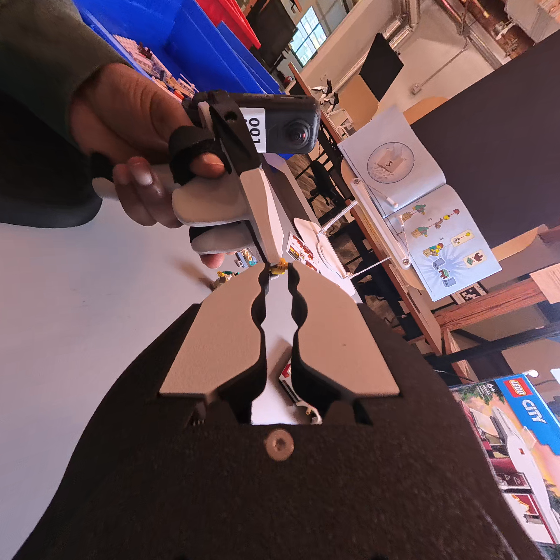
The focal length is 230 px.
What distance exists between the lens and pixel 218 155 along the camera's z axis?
0.140 m

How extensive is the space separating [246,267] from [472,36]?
524.4 cm

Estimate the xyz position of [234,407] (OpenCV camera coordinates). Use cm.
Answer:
(-1.4, 3.9, 7.1)

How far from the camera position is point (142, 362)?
71mm

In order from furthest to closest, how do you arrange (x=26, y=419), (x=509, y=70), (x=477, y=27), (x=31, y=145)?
(x=477, y=27)
(x=509, y=70)
(x=31, y=145)
(x=26, y=419)

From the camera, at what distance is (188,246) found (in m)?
0.271

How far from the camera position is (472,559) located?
3.6 cm

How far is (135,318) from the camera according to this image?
19.0 cm

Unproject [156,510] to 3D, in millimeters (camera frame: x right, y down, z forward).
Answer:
(-22, 40, 41)

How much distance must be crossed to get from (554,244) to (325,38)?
17.929 ft

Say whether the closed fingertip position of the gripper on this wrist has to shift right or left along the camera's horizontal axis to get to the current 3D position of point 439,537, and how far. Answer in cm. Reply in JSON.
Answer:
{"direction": "right", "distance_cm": 2.7}

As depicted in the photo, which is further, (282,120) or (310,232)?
(310,232)

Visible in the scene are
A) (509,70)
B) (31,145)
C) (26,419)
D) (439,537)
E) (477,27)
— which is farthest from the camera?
(477,27)

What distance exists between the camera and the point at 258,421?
0.228 metres

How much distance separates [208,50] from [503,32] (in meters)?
4.587

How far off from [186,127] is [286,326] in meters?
0.261

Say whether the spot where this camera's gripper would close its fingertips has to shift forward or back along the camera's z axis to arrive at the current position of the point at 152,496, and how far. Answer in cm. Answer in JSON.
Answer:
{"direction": "back", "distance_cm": 10.2}

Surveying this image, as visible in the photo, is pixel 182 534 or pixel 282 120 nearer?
pixel 182 534

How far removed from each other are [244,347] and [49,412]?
141 millimetres

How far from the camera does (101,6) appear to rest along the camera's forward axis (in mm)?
314

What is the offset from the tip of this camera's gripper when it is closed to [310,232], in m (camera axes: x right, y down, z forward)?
(0.078, -0.112, 0.455)

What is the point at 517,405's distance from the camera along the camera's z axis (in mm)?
447

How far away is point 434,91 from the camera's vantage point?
371.4 centimetres

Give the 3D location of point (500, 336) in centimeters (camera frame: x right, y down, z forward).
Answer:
(232.5, 59.8, 247.5)

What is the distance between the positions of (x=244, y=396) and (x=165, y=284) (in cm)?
18.6

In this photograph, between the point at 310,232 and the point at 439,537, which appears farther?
the point at 310,232

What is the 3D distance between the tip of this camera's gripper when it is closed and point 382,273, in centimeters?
182.7
